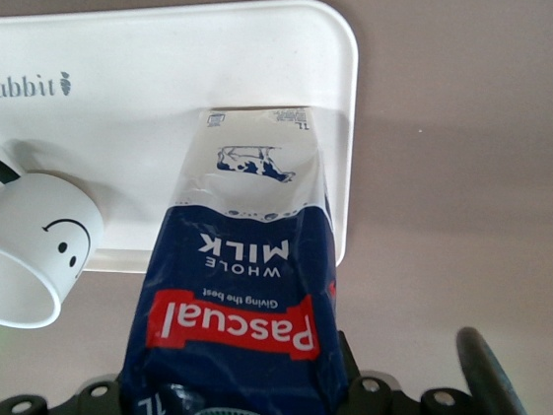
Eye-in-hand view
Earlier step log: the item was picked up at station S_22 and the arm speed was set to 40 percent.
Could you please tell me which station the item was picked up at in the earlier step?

Station S_22

Determine whether the cup at pixel (23, 254) is positioned at a distance of less than 20 centimetres from the camera.

no

camera to the carton at pixel (248, 254) distance pls
In cm, please. Round it.

15

Give me the range from the camera to the tray at pixel (150, 87). In cm, please. Round it.

25

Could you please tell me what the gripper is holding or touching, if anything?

The gripper appears to be holding a blue and white milk carton.

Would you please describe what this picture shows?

A blue and white Pascual whole milk carton is between the gripper's dark jaws, with a white tray and a white mug with a simple face drawn on it nearby on a plain surface.

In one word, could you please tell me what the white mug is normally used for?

Drinking

